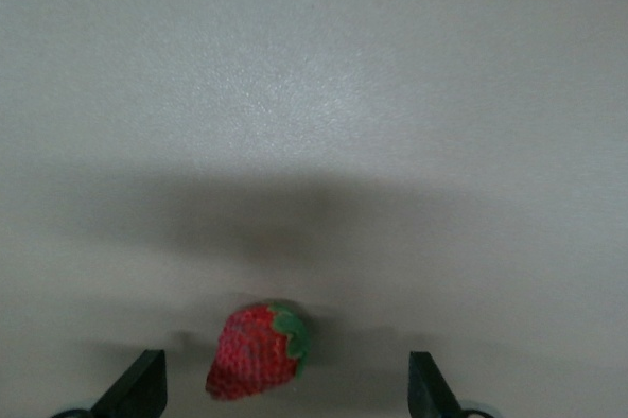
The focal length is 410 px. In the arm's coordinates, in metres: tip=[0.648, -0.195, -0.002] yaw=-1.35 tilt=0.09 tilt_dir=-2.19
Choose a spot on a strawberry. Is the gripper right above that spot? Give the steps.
Strawberry: at (256, 351)
Spot straight below the gripper: (288, 360)
Gap right in the picture: about -0.012 m
Gap up in the picture: about 0.012 m
Picture right, in the arm's axes = (cos(yaw), sin(yaw)) = (cos(-1.35), sin(-1.35)) = (0.219, -0.976)
Picture up, in the arm's axes = (-sin(yaw), cos(yaw)) = (0.976, 0.219)
Move = gap right * picture right + gap up * picture up = -0.012 * (0.219, -0.976) + 0.012 * (0.976, 0.219) = (0.009, 0.014) m
New position = tip + move = (0.648, -0.195) + (0.009, 0.014) = (0.657, -0.181) m
Distance to move = sqrt(0.009^2 + 0.014^2) = 0.017 m
Lined up (within 0.02 m)? 0.017 < 0.02, so yes
